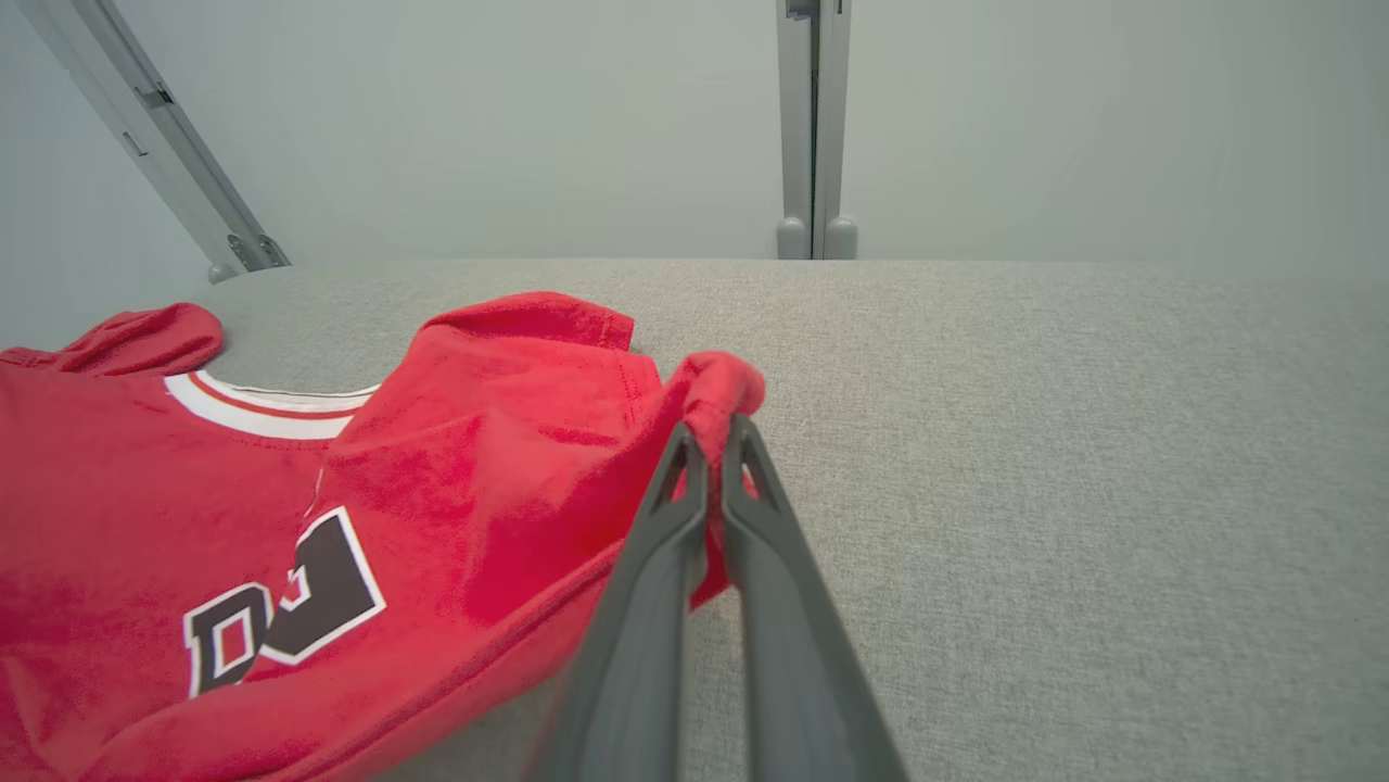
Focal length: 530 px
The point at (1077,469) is 0.0 centimetres above the tabletop.
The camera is 19.8 centimetres above the tabletop.
